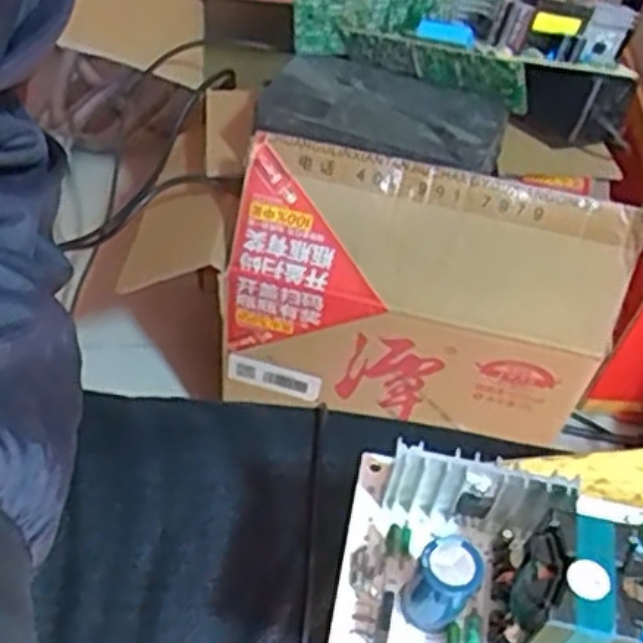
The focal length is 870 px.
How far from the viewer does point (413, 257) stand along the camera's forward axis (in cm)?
70.6

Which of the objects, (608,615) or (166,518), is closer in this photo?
(608,615)

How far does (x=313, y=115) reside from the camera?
715 mm

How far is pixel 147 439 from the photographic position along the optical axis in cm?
39.3

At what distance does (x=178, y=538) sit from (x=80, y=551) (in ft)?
0.140

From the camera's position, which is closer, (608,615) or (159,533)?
(608,615)

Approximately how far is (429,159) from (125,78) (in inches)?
26.67

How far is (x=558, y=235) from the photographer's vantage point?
688mm

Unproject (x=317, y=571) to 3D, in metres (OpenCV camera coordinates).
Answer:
(-0.002, 0.106, 0.362)

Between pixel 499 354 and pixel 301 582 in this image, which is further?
pixel 499 354

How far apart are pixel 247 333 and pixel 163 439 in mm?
392

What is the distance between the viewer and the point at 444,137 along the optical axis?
0.710m

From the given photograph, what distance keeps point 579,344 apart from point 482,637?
0.466 metres

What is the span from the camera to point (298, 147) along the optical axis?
69.6cm

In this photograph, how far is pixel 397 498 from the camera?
0.290 meters

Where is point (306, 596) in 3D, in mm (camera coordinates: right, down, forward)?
(-7, 116, 359)

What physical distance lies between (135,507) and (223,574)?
50mm

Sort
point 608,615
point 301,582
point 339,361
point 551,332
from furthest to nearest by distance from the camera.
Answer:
point 339,361
point 551,332
point 301,582
point 608,615

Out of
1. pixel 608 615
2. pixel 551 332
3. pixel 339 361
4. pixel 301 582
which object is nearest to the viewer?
pixel 608 615

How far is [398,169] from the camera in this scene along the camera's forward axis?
689 millimetres

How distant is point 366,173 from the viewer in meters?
0.695

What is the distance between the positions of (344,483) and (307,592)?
0.051 metres

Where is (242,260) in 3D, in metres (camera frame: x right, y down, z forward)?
(-0.066, -0.049, 0.723)
